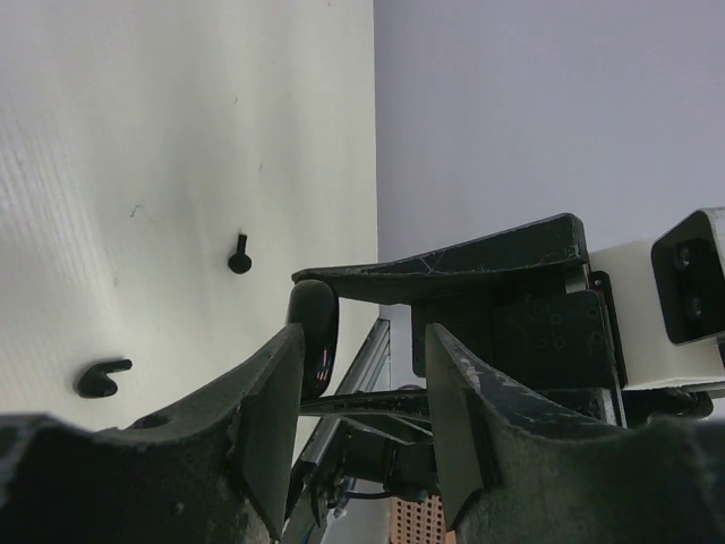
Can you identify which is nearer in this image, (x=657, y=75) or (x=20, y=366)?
(x=20, y=366)

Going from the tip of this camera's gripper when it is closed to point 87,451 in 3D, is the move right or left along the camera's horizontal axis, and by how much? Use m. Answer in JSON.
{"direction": "left", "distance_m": 0.021}

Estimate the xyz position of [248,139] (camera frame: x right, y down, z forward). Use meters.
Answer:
(-0.092, -0.099, 0.334)

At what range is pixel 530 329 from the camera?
0.191m

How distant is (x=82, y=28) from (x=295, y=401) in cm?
19.4

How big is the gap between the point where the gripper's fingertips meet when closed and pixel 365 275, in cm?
4.5

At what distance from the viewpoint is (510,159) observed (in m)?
0.709

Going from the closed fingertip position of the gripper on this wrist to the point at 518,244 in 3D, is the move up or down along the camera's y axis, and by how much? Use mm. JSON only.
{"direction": "up", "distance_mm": 31}

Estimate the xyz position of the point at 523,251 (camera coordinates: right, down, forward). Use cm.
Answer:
(6.5, -0.8, 18.5)

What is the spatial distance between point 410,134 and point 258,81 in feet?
1.427

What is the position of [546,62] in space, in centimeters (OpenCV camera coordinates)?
(26.1, -30.7, 64.6)

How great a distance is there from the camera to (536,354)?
0.615 feet

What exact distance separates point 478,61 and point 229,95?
1.616 ft

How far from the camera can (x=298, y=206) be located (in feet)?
1.411

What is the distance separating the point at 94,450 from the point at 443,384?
0.276 feet

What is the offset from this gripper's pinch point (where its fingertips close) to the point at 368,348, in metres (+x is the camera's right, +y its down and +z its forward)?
(0.001, 0.108, 0.578)

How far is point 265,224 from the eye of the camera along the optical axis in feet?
1.211

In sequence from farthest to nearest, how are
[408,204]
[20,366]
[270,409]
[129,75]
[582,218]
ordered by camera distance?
[408,204] > [582,218] > [129,75] > [20,366] > [270,409]

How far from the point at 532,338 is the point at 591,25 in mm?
615

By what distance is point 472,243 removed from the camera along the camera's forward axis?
193 mm

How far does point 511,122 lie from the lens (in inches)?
27.15

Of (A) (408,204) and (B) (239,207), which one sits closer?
(B) (239,207)

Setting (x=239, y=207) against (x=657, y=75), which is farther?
(x=657, y=75)

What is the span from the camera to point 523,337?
19.2 cm

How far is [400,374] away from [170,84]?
77.1 cm

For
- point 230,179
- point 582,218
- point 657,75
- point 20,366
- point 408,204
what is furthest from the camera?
point 408,204

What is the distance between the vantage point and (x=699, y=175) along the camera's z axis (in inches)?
25.11
